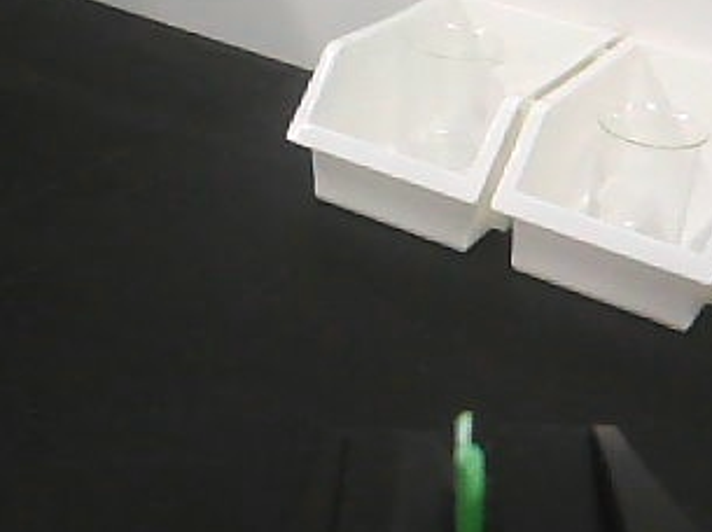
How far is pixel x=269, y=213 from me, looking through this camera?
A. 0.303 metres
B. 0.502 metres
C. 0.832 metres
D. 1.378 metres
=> C. 0.832 metres
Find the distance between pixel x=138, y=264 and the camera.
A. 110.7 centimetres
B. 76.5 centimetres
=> B. 76.5 centimetres
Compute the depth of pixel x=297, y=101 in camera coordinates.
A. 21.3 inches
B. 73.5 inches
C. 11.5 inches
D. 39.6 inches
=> D. 39.6 inches
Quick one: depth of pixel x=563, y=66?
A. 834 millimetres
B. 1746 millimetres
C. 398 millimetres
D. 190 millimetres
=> A. 834 millimetres
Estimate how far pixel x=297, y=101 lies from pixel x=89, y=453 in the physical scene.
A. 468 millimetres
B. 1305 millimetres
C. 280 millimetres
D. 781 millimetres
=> A. 468 millimetres
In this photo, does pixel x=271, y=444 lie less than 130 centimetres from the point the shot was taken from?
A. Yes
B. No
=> A. Yes
